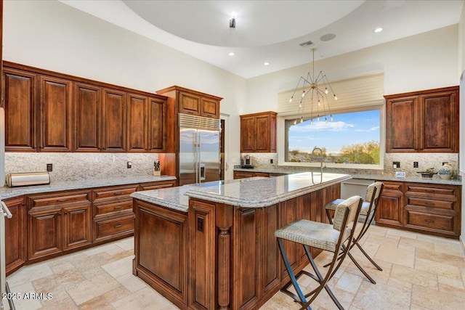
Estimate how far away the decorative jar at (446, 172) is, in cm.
404.3
